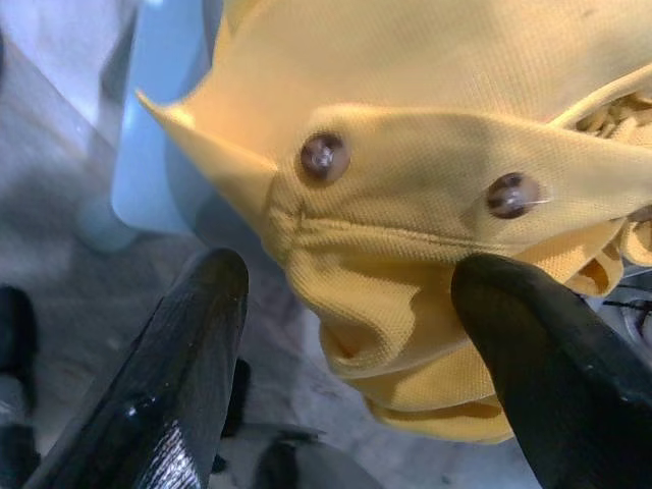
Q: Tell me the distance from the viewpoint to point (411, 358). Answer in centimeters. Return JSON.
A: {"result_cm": 11}
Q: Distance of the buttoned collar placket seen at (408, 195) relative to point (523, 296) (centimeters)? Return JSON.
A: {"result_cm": 3}
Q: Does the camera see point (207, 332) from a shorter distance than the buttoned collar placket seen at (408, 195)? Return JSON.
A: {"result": true}
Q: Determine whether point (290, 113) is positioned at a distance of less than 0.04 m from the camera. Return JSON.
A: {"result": false}
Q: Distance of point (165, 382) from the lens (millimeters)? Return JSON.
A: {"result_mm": 58}
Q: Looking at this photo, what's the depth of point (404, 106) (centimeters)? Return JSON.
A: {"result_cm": 9}
